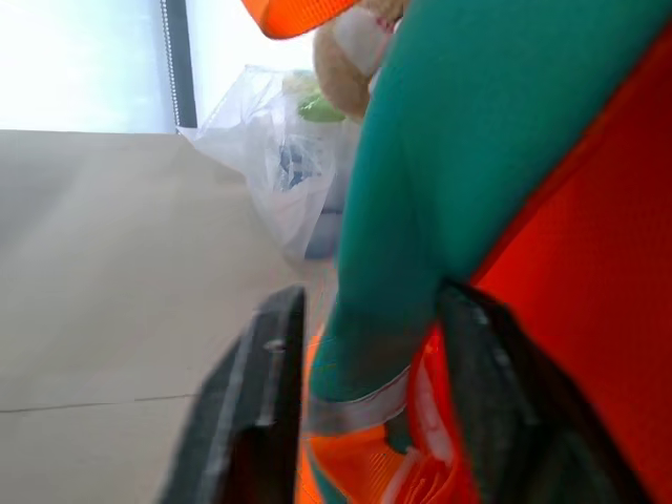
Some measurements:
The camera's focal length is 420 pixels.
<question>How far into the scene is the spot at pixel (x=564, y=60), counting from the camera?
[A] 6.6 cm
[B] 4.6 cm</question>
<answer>[A]</answer>
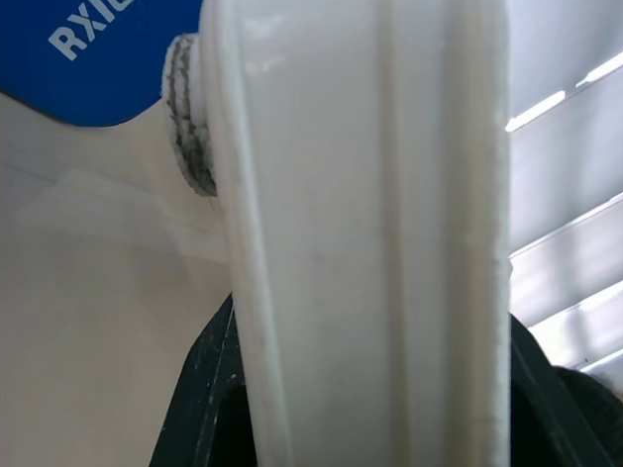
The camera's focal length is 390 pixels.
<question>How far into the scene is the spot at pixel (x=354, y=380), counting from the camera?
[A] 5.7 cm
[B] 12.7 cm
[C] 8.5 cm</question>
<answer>[A]</answer>
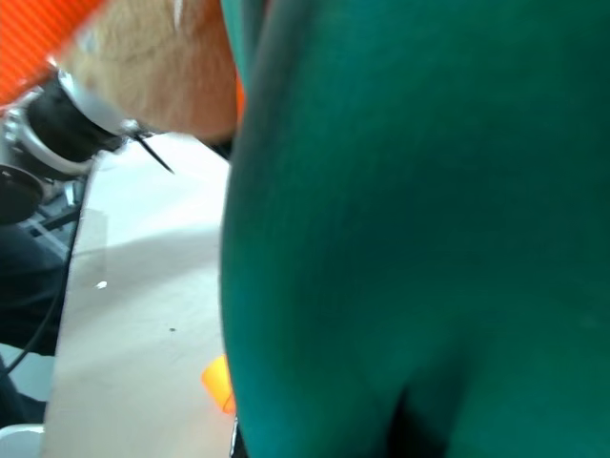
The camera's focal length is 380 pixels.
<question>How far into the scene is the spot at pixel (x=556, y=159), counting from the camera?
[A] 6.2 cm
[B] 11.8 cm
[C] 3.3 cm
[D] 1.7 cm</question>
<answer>[A]</answer>
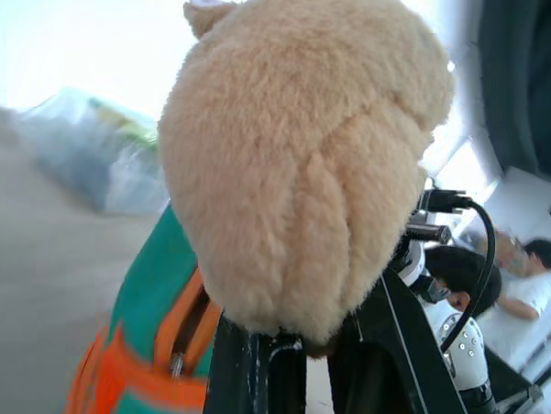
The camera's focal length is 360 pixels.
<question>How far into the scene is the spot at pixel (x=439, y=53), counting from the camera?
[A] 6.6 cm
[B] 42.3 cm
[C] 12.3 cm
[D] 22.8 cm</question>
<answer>[A]</answer>
